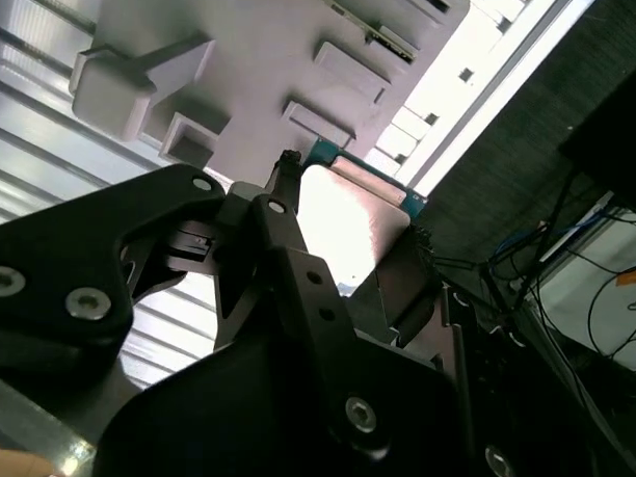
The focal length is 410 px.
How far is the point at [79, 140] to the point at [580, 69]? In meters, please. 1.201 meters.
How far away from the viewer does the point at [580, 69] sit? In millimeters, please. 1068 millimeters.
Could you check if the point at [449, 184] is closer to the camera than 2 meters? Yes.
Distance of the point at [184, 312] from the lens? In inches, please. 17.4 inches.
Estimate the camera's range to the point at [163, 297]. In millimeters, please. 432 millimeters.
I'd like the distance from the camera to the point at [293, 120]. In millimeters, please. 312 millimeters.
